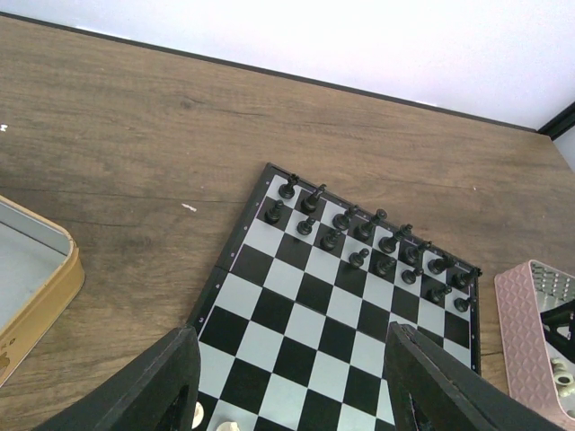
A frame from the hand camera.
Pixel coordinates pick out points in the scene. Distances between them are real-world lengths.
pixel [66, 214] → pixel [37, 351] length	0.11 m
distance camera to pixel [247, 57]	0.52 m
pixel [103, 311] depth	0.27 m
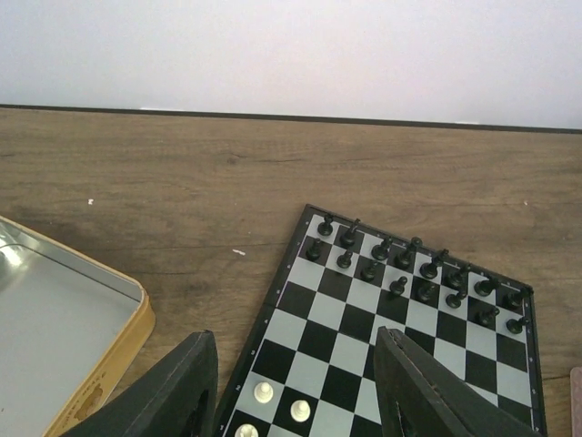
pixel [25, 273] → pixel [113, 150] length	0.19 m
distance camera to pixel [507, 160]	0.58 m
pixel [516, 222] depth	0.49 m
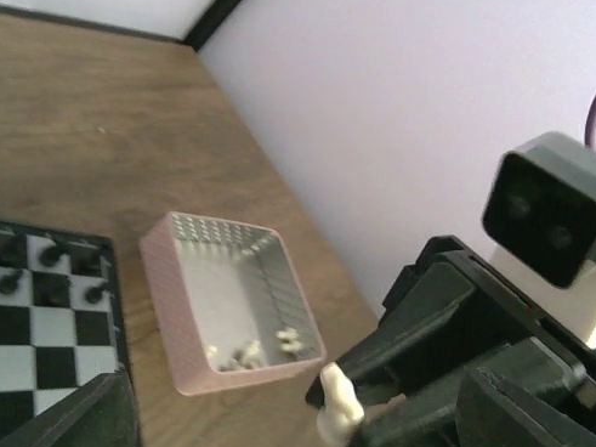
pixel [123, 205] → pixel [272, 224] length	0.24 m
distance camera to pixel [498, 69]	0.67 m
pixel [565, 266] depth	0.16 m
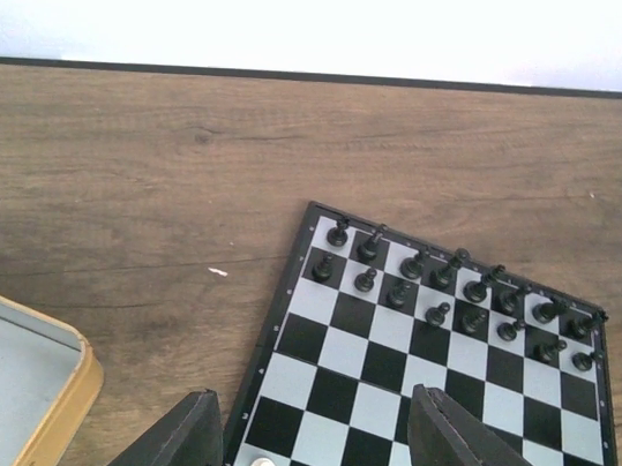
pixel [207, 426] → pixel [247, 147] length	0.38 m
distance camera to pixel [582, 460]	0.32 m
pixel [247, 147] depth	0.44 m
